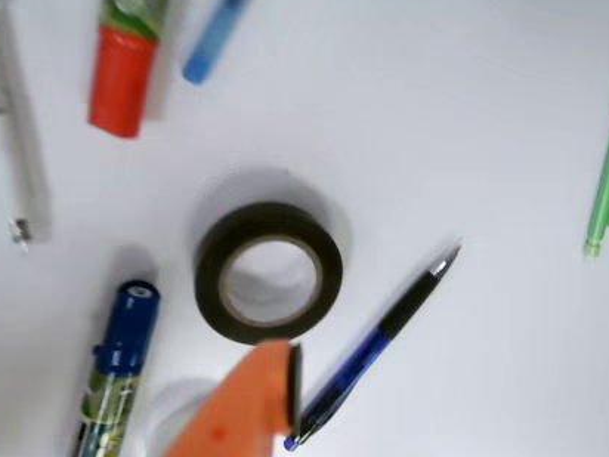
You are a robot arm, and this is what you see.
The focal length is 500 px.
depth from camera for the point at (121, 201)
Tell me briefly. 8.0 inches.
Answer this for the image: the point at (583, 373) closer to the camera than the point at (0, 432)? no
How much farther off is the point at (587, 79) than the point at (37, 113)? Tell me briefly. by 2.0 inches
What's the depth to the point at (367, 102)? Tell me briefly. Roughly 8.4 inches from the viewpoint.
